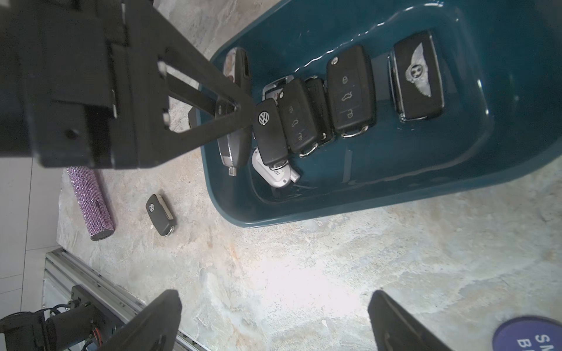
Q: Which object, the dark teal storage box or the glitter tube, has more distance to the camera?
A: the glitter tube
